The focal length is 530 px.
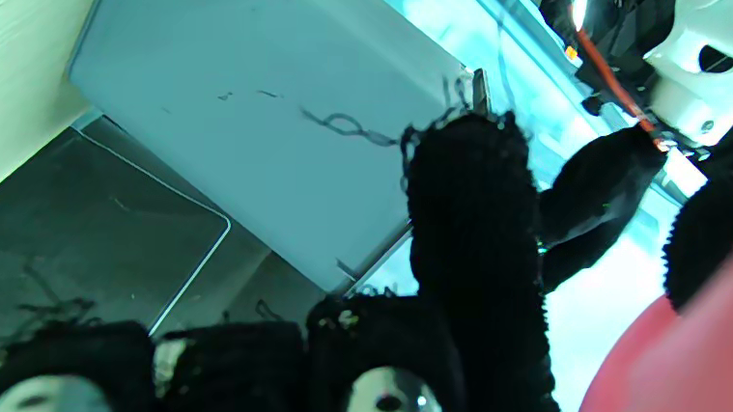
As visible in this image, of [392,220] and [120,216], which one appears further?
[120,216]

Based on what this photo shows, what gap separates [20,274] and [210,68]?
0.24m

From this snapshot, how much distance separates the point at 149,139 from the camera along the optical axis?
1.259 ft

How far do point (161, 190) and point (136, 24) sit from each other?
222mm

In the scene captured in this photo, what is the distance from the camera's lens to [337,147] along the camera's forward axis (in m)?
0.35

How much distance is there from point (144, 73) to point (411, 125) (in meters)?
0.18

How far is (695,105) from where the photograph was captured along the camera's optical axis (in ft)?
1.19

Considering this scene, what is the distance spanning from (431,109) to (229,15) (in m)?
0.13

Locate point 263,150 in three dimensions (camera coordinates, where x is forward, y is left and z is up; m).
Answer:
(0.367, 0.069, 0.037)

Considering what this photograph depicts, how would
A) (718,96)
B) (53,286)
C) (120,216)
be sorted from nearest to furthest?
(718,96)
(53,286)
(120,216)

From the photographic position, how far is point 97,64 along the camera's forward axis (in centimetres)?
36.6

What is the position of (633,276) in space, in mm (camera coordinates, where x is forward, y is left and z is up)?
(807, -426, -113)

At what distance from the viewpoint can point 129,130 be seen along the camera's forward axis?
385 millimetres

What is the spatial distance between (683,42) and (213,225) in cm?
43.6

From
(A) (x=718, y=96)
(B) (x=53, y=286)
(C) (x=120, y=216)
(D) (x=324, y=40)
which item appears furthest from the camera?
(C) (x=120, y=216)

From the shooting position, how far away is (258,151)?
0.37 metres

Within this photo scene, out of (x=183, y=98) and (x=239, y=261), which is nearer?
(x=183, y=98)

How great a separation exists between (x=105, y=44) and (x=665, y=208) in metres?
0.94

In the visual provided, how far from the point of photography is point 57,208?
1.568 ft

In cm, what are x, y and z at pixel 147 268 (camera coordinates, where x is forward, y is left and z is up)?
(48.4, 19.4, -5.7)

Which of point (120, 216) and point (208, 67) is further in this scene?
point (120, 216)

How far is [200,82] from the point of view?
355 mm

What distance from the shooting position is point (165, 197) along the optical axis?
535mm
